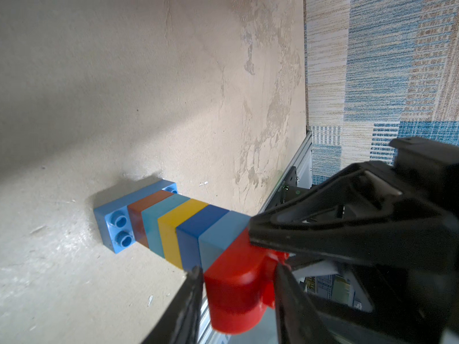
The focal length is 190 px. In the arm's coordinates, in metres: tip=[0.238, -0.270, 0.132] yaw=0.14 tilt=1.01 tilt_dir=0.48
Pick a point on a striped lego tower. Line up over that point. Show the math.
Striped lego tower: at (165, 226)
Where the gripper would land: (190, 251)
Offset right in the picture ≈ 0.002 m
Offset up in the picture ≈ 0.007 m
Picture right, in the arm's axes = (cos(yaw), sin(yaw)) = (cos(0.14), sin(0.14)) = (0.990, 0.140)
Picture up, in the arm's axes = (-sin(yaw), cos(yaw)) = (-0.140, 0.990)
Move = offset right × picture right + offset up × picture up = 0.002 × (0.990, 0.140) + 0.007 × (-0.140, 0.990) = (0.001, 0.007) m
Target = tip + move = (0.238, -0.270) + (0.001, 0.007) = (0.239, -0.263) m
Length of the move = √(0.001² + 0.007²) = 0.007 m
Lined up to begin with (within 0.02 m)? 0.007 < 0.02, so yes
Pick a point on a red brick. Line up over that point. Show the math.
Red brick: at (236, 285)
Where the gripper would land: (190, 251)
Offset right in the picture ≈ -0.011 m (as if seen from straight overhead; perspective puts the point's pixel right of the landing spot)
Offset up in the picture ≈ 0.004 m
Picture right, in the arm's axes = (cos(yaw), sin(yaw)) = (cos(0.14), sin(0.14)) = (0.990, 0.140)
Picture up, in the arm's axes = (-sin(yaw), cos(yaw)) = (-0.140, 0.990)
Move = offset right × picture right + offset up × picture up = -0.011 × (0.990, 0.140) + 0.004 × (-0.140, 0.990) = (-0.011, 0.002) m
Target = tip + move = (0.238, -0.270) + (-0.011, 0.002) = (0.227, -0.268) m
Length of the move = √((-0.011)² + 0.002²) = 0.011 m
Lined up to begin with (within 0.02 m)? 0.011 < 0.02, so yes
